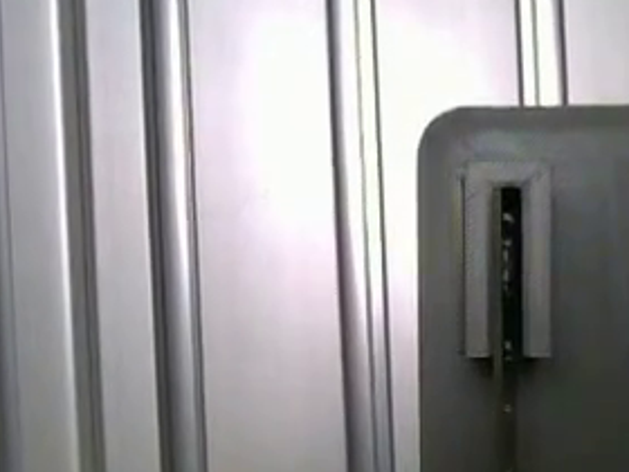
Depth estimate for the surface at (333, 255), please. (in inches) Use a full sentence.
The camera sees the surface at (333, 255) at a depth of 7.4 in.
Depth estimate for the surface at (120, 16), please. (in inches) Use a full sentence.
The camera sees the surface at (120, 16) at a depth of 7.9 in.
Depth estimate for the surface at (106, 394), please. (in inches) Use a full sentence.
The camera sees the surface at (106, 394) at a depth of 7.6 in.
